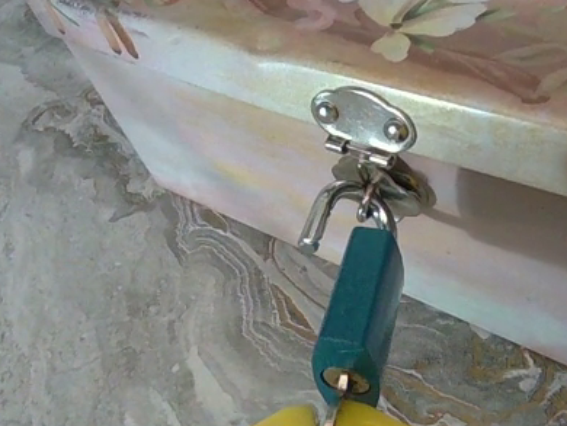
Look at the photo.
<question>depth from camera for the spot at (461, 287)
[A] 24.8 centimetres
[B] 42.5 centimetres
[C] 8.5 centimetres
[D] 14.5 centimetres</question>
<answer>[D] 14.5 centimetres</answer>
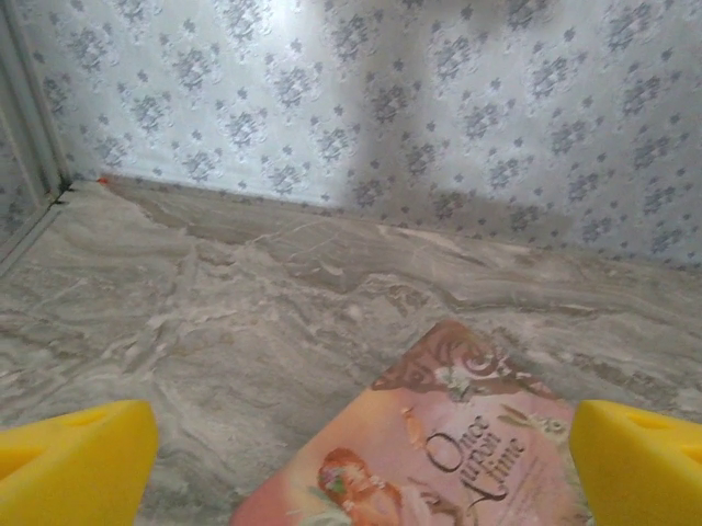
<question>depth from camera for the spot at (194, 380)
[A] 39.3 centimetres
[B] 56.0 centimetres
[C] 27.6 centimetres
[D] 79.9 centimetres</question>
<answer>[A] 39.3 centimetres</answer>
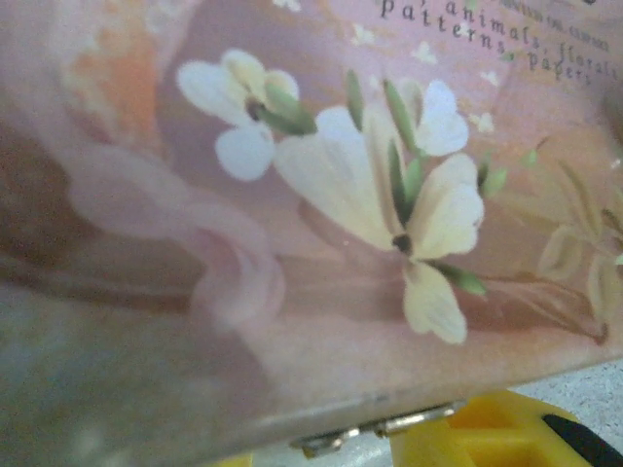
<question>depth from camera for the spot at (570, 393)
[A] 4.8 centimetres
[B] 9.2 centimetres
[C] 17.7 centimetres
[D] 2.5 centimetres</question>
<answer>[C] 17.7 centimetres</answer>
